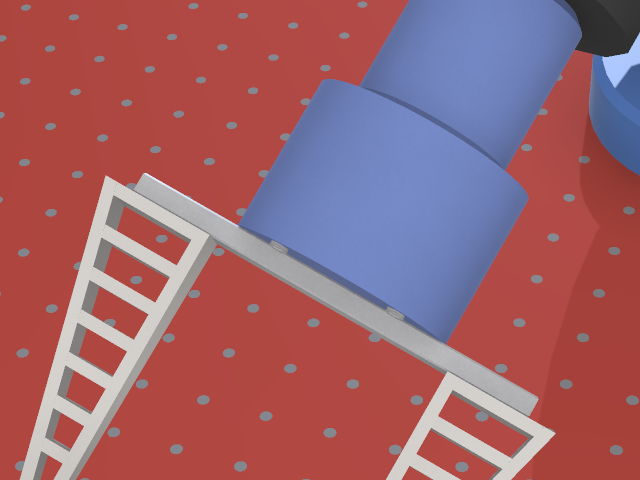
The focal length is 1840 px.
Input: More than 480 mm between the camera and point (145, 377)? Write 1 for yes and 0 for no.
Output: 1
Input: Which one is closer up, point (378, 118) or point (629, 127)?
Output: Point (378, 118).
Input: How far from the camera would you say point (453, 79) is?
Output: Around 470 mm.
Input: Could you estimate how far point (393, 378) is from the camera?
Output: Around 741 mm.
Input: Give me the depth of point (605, 77).
Output: Around 822 mm.
Input: Point (279, 183): more than 1000 mm from the lens or not? Write 1 for yes and 0 for no.
Output: 0
